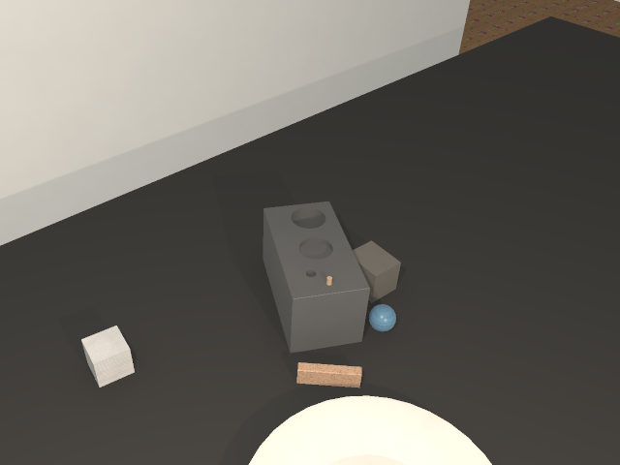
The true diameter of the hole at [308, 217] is 4 cm.
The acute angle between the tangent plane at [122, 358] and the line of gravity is 0°.
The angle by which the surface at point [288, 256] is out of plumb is 90°.
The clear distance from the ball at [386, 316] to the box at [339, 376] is 6 cm.
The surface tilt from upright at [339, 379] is 0°.
